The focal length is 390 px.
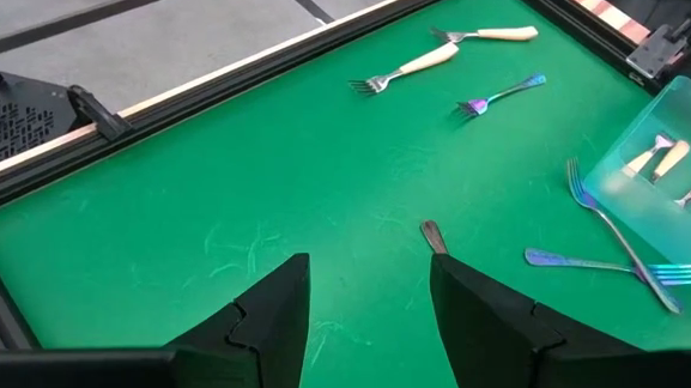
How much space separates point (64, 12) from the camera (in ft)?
5.186

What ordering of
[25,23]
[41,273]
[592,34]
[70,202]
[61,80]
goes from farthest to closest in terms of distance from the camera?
1. [25,23]
2. [61,80]
3. [592,34]
4. [70,202]
5. [41,273]

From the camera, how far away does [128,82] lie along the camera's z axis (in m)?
1.472

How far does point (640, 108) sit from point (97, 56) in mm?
1738

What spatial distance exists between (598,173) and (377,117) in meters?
0.275

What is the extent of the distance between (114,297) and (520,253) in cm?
41.0

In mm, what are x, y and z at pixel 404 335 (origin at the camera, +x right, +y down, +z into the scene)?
(55, 133, 361)

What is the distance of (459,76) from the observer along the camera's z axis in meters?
0.564

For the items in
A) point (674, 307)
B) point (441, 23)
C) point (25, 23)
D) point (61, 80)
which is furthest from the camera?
point (25, 23)

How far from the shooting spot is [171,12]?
1707 mm

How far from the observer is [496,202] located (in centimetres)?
46.4

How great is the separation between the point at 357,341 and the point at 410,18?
49.0 cm

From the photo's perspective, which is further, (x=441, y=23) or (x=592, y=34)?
(x=592, y=34)

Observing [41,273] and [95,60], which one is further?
[95,60]

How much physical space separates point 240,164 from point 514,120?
0.377 meters

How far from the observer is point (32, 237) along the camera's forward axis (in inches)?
13.08

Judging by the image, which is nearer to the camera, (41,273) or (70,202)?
(41,273)

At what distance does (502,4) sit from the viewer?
27.08 inches

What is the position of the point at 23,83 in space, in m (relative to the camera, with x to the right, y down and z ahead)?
(-0.619, -0.213, 0.727)

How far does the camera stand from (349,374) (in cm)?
33.4

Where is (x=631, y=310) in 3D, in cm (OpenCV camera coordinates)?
(31.5, 12.9, 42.8)

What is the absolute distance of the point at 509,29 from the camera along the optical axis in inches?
25.70

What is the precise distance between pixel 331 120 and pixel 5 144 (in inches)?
23.84
